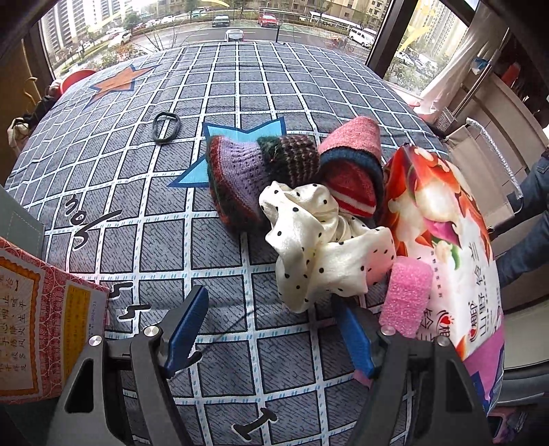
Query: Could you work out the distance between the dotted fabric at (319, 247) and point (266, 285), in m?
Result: Roughly 0.051 metres in a straight line.
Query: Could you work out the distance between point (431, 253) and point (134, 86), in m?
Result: Roughly 0.421 metres in a straight line.
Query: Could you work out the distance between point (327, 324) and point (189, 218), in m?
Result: Roughly 0.120 metres in a straight line.
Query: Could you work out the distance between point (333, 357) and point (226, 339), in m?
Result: Roughly 0.070 metres in a straight line.
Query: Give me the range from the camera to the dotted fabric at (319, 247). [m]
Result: That's 0.097 metres.
